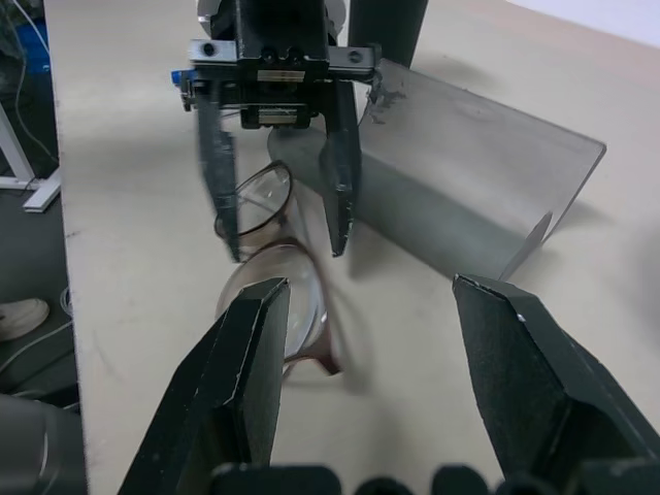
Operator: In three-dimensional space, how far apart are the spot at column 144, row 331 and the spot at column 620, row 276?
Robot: 0.229 meters
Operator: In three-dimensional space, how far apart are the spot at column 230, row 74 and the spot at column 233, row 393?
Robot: 0.137 meters
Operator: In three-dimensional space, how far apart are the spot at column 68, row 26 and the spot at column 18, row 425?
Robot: 0.399 meters
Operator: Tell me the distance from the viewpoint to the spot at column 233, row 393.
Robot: 0.062 meters
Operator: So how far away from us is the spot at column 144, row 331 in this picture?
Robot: 0.159 meters
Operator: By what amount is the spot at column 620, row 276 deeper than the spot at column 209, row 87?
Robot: 0.044 meters
